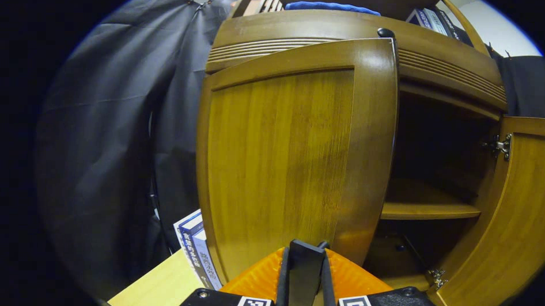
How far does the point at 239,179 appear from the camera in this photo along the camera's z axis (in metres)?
0.208

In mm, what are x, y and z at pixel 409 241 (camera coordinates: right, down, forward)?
(440, 332, 414)

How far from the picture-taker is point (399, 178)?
419 millimetres

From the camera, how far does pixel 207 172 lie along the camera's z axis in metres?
0.252

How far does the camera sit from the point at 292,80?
0.512 feet

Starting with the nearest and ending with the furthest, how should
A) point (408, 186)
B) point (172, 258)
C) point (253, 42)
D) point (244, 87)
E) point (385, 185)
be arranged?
point (385, 185) → point (244, 87) → point (253, 42) → point (408, 186) → point (172, 258)

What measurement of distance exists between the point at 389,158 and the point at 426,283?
1.552 ft

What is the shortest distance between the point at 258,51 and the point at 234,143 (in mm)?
146

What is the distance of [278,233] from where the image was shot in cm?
17.8

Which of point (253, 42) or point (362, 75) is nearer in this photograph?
point (362, 75)

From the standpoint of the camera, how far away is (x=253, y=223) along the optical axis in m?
0.201

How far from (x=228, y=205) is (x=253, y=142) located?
0.337 ft

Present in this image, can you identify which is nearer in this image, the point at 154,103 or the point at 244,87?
the point at 244,87

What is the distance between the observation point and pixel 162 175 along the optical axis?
55.8 cm

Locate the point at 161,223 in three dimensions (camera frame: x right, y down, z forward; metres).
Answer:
(-0.457, 0.297, 0.587)

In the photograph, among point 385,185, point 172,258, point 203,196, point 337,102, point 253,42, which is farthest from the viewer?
point 172,258

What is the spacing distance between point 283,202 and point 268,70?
15.1 centimetres

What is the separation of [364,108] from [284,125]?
72mm

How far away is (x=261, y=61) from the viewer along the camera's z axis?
175mm

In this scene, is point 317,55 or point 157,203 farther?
point 157,203

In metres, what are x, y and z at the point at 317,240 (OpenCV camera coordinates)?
(0.039, 0.091, 0.148)

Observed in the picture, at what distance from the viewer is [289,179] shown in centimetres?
16.4

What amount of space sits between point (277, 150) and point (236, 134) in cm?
6.2
